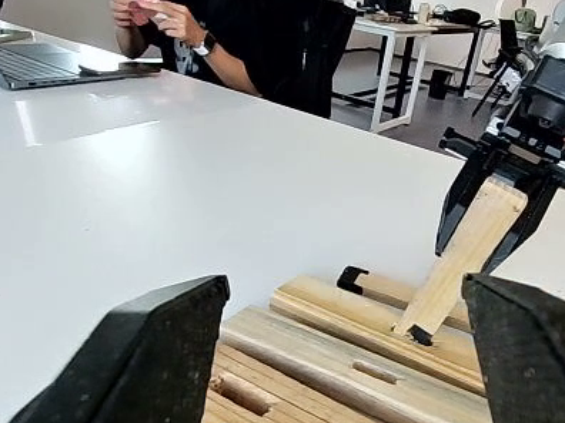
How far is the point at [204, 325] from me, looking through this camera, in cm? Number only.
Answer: 8.8
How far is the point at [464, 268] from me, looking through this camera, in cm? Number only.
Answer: 24.8
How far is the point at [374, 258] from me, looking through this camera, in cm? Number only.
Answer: 40.2
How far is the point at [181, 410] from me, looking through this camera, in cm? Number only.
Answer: 7.5
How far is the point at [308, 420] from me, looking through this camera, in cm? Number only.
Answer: 21.6
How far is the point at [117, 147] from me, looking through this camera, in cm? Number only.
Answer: 59.1
